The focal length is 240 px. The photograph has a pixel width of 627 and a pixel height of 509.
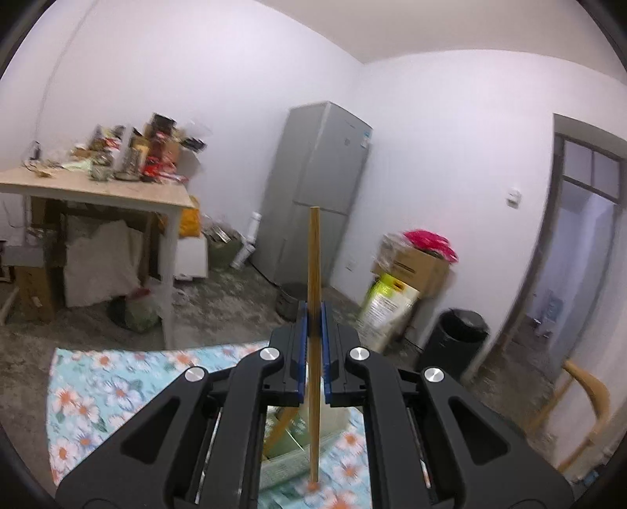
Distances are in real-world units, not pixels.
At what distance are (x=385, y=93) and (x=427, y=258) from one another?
180.1 centimetres

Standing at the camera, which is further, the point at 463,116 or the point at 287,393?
the point at 463,116

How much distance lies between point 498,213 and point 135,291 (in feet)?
7.639

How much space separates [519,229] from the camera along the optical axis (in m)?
1.172

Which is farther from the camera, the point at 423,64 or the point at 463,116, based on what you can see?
the point at 423,64

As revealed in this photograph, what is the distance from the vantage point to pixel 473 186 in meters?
1.430

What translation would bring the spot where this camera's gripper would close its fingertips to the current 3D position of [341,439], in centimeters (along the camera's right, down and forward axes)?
(4.6, 30.1, 19.3)

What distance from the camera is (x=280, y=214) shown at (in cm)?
203.8

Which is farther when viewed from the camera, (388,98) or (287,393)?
(388,98)

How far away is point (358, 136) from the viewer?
6.471ft

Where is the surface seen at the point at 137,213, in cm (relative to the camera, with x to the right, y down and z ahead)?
(-127.0, -25.6, 137.3)

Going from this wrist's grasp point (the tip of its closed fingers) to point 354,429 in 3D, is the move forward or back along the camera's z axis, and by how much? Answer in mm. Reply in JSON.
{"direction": "forward", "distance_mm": 223}

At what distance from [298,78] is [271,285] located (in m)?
2.082

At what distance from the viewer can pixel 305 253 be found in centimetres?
210.3

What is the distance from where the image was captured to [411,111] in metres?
1.823

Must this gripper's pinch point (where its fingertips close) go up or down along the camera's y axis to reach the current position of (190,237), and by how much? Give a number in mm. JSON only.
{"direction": "up", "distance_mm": 123}

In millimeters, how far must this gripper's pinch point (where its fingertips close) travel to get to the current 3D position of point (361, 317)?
1433

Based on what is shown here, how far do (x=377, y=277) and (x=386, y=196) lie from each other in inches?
31.31

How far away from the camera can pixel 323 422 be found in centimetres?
23.1

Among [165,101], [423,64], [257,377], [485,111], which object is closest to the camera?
[257,377]

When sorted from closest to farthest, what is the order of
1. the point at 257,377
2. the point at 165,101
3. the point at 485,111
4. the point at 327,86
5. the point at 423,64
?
the point at 257,377
the point at 485,111
the point at 165,101
the point at 423,64
the point at 327,86

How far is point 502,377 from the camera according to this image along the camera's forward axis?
4.565ft

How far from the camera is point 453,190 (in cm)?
155.0

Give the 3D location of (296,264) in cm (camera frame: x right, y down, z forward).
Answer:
(-16.1, 13.5, 208.4)

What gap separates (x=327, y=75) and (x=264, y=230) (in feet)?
6.119

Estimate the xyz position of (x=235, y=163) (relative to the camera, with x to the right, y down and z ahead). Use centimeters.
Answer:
(-73.3, -79.4, 203.6)

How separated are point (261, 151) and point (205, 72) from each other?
98.1 cm
